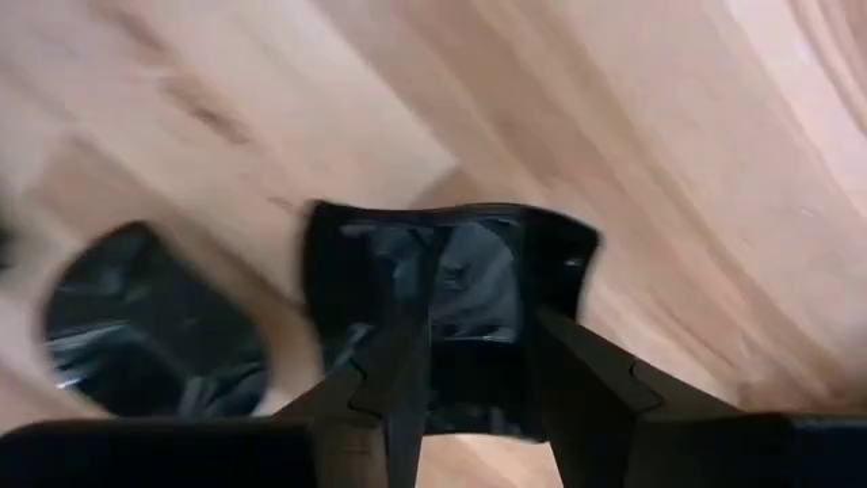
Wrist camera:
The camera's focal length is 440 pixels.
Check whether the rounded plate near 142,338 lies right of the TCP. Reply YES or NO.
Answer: NO
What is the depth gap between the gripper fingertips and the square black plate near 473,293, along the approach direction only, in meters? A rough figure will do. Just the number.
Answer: 0.04
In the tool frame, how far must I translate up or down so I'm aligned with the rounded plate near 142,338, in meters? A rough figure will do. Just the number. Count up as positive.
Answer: -0.04
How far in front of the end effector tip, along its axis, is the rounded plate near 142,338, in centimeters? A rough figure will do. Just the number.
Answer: 5
